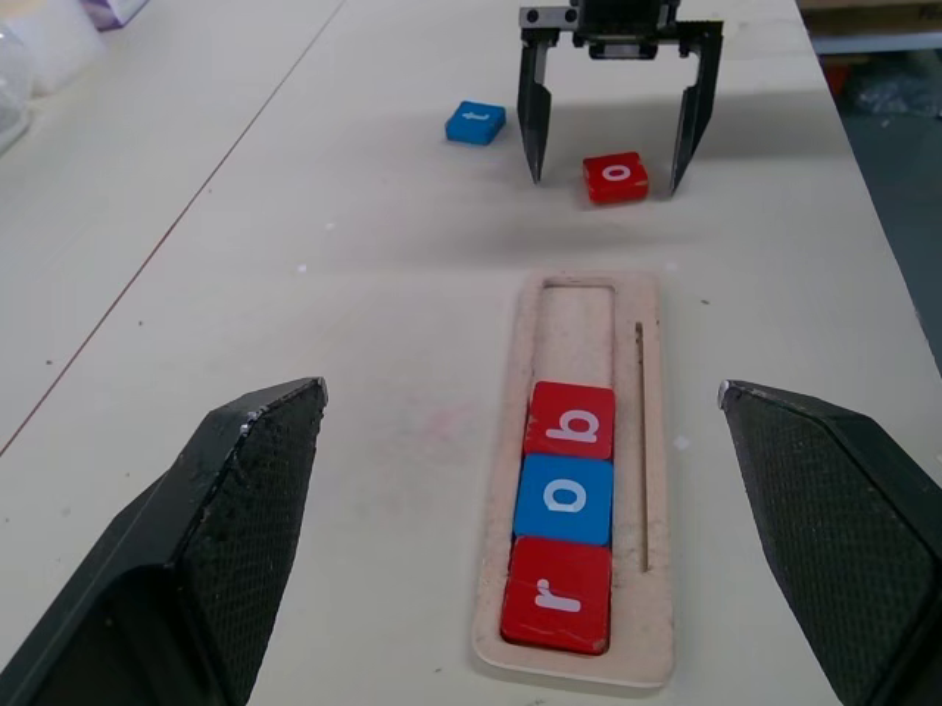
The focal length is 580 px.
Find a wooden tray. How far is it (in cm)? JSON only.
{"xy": [586, 330], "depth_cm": 24.3}
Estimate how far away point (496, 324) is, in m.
0.25
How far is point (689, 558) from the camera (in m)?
0.18
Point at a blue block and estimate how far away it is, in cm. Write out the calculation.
Location: (564, 496)
Edge pixels: (518, 494), (610, 504)
Apparent size = sqrt((610 - 518)**2 + (504 - 494)**2) = 93 px
Real size ~ 3.1 cm
Depth = focal length * real size / apparent size = 580 * 3.1 / 93 = 19.3 cm
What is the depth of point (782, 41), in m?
0.38
